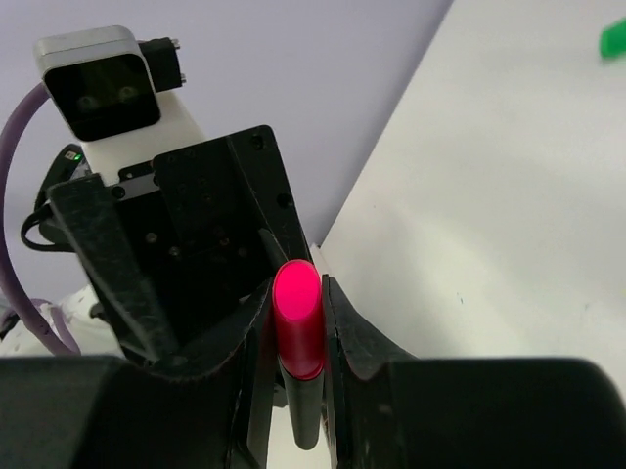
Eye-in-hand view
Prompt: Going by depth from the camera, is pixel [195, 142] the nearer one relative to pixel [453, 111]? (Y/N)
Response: Y

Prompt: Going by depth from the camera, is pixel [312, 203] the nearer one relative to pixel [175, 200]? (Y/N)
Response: N

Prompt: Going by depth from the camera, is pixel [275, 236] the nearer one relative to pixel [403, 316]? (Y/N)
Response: Y

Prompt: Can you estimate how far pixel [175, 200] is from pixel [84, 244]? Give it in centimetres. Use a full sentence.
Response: Measured point to point, pixel [84, 244] and pixel [175, 200] are 3.9 cm apart.

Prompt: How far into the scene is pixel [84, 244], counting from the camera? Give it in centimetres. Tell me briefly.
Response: The depth at pixel [84, 244] is 15.2 cm.

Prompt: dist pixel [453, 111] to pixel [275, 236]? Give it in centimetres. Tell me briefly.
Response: The distance separating pixel [453, 111] and pixel [275, 236] is roughly 36.1 cm.

